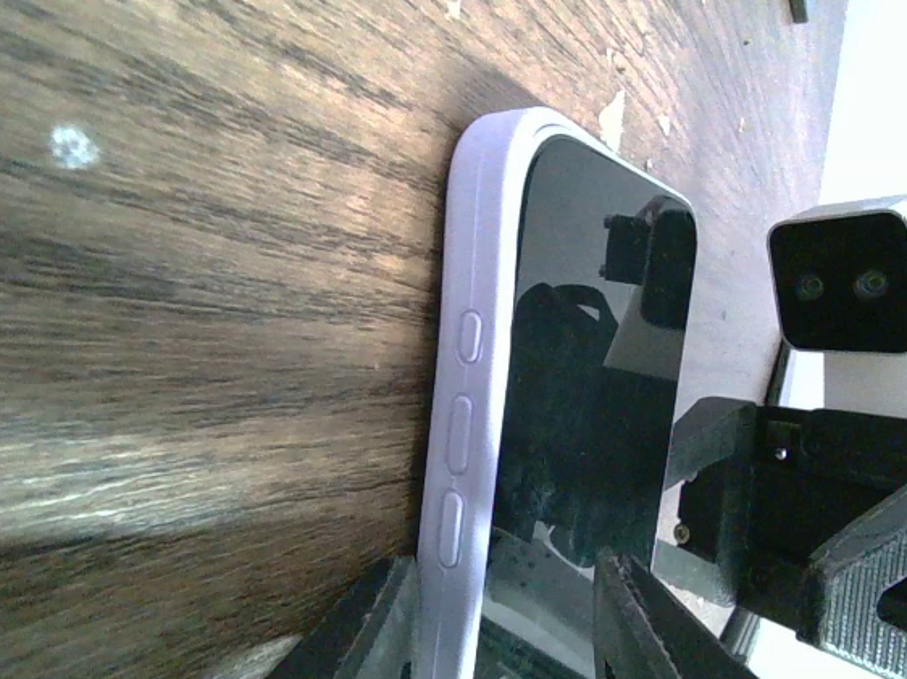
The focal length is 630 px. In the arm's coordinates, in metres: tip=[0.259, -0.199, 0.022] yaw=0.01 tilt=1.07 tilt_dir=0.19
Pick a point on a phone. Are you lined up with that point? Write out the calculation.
Phone: pixel (572, 249)
Going straight down, the gripper lands at: (485, 587)
Error right in the image ≈ 0.024 m
Error up in the image ≈ 0.050 m
Image right, in the arm's axes = (cos(yaw), sin(yaw)) = (cos(0.01), sin(0.01)) = (1.000, 0.010)
Image up, in the arm's axes = (-sin(yaw), cos(yaw)) = (-0.010, 1.000)
Move = error right * image right + error up * image up = 0.024 * (1.000, 0.010) + 0.050 * (-0.010, 1.000) = (0.024, 0.050) m
Target = tip + move = (0.259, -0.199) + (0.024, 0.050) = (0.283, -0.149) m
Distance to move = sqrt(0.024^2 + 0.050^2) = 0.055 m
Lined up (within 0.02 m)? 0.055 >= 0.02, so no
